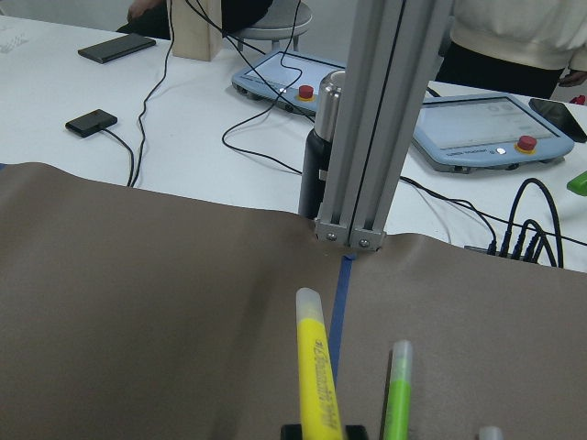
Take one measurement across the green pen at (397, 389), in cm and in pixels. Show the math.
Actual size ≈ 1.6 cm
Endpoints: (389, 389), (410, 391)
Size in pixels = sqrt((410 - 389)^2 + (391 - 389)^2) = 21 px
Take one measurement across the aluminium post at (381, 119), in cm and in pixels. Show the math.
Actual size ≈ 6.1 cm
Endpoints: (339, 112), (414, 126)
Size in pixels = sqrt((414 - 339)^2 + (126 - 112)^2) = 76 px
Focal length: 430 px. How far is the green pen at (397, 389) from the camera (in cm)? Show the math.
Distance from the camera = focal length * actual size / size in pixels = 430 * 1.6 / 21 = 32.8 cm
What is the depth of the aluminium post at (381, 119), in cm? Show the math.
Distance from the camera = focal length * actual size / size in pixels = 430 * 6.1 / 76 = 34.5 cm
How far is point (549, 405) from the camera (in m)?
0.318
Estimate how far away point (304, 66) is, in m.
0.958
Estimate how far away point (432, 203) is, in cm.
65.7
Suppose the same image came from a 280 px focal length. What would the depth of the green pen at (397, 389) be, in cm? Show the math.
Distance from the camera = focal length * actual size / size in pixels = 280 * 1.6 / 21 = 21.3 cm
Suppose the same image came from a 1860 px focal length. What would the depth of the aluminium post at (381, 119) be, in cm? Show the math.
Distance from the camera = focal length * actual size / size in pixels = 1860 * 6.1 / 76 = 149.3 cm
